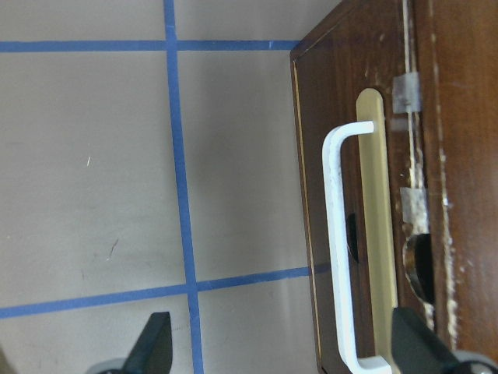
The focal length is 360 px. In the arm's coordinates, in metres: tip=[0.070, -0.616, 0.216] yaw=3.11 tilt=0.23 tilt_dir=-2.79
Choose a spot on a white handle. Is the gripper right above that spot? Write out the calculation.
White handle: pixel (346, 322)
Where the gripper would land: (219, 239)
Gap right in the image ≈ 0.063 m
Gap up in the image ≈ -0.033 m
Image right, in the arm's axes = (cos(yaw), sin(yaw)) = (cos(3.11), sin(3.11)) = (-1.000, 0.032)
Image up, in the arm's axes = (-sin(yaw), cos(yaw)) = (-0.032, -1.000)
Move = gap right × image right + gap up × image up = 0.063 × (-1.000, 0.032) + (-0.033) × (-0.032, -1.000) = (-0.062, 0.035) m
Target = tip + move = (0.070, -0.616) + (-0.062, 0.035) = (0.008, -0.581) m
Distance to move = √((-0.062)² + 0.035²) = 0.071 m
Lined up (within 0.02 m)? 0.071 ≥ 0.02, so no
